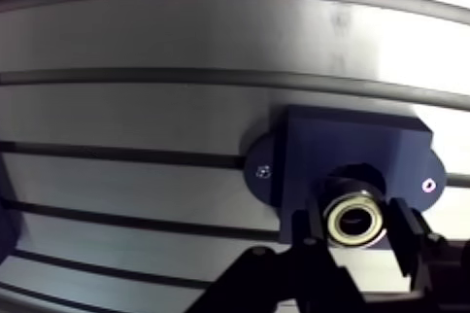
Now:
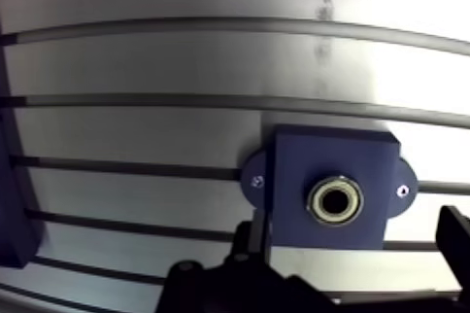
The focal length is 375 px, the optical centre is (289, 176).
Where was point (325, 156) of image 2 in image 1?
[345, 143]
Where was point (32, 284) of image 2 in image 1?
[14, 278]
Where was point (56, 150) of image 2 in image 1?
[34, 133]
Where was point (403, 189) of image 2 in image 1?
[429, 182]
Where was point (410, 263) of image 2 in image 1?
hidden
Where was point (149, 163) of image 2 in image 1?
[137, 148]
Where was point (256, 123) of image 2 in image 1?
[264, 103]
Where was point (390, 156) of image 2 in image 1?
[420, 147]
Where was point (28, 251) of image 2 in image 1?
[6, 244]
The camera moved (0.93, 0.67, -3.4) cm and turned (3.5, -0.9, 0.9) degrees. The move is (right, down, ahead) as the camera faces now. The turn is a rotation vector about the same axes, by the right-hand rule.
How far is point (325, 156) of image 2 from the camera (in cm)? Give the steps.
In image 1: (345, 143)
Lens distortion: small
With the camera's turn undone = (345, 143) rotated by (-3.5, 0.9, -0.9) degrees = (350, 165)
Disparity in x = 350 - 325 = 25 px
Pixels from centre = 350 - 289 = 61 px
Depth = (focal length × move right - pixels from centre × move ahead) / disparity = (375 × 0.93 - 61 × (-3.4)) / 25 = (348.75 - (-207.4)) / 25 = 556.15 / 25 = 22.2 cm
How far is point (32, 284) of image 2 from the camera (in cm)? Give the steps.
In image 1: (14, 278)
Lens distortion: too large to triangulate
Estimated depth ≈ 30.0 cm
